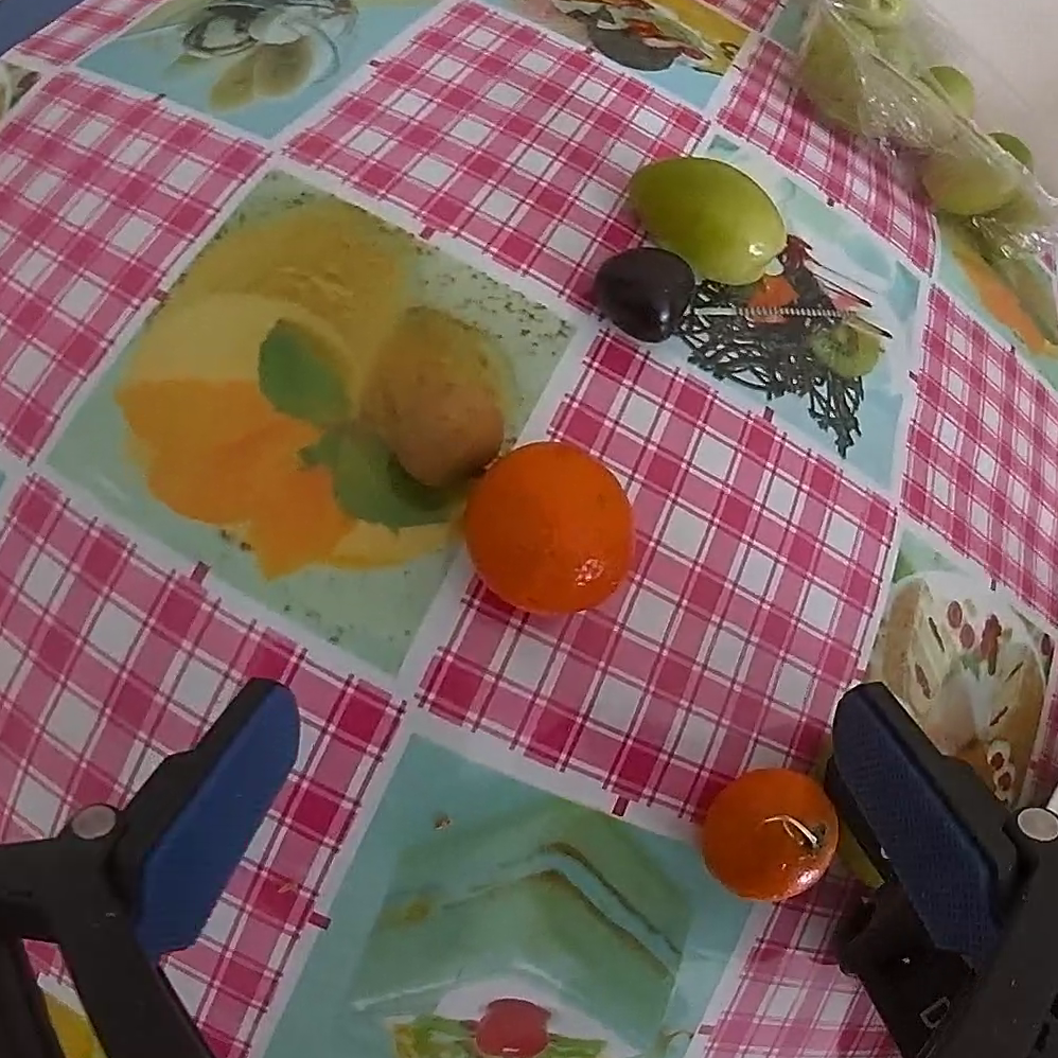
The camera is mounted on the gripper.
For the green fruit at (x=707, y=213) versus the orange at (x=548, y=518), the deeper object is the green fruit.
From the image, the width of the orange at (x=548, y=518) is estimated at 4 cm.
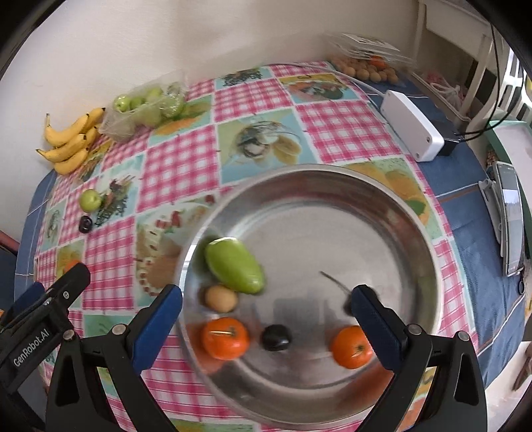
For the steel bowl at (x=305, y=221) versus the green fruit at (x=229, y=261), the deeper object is the steel bowl.
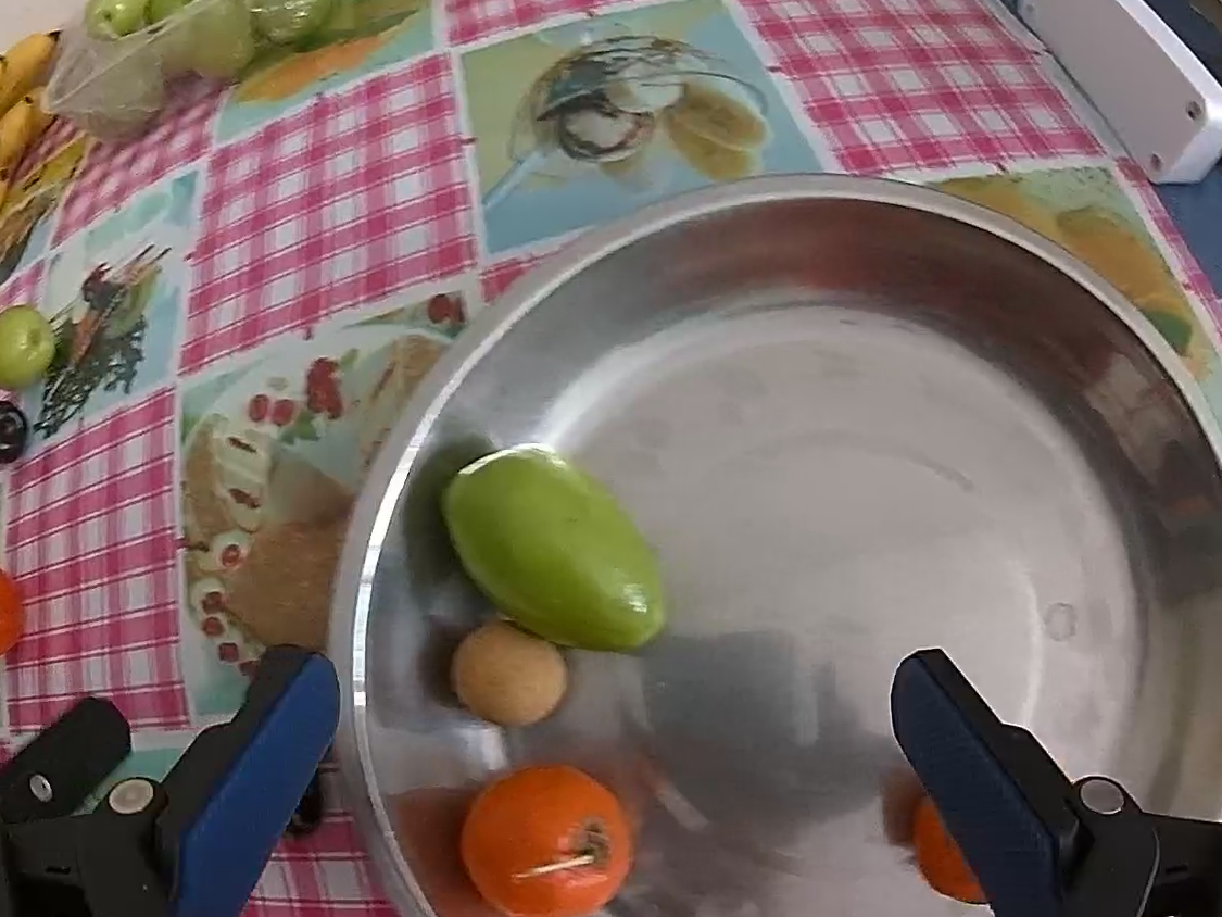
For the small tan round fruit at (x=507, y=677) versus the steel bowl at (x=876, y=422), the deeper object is the steel bowl.
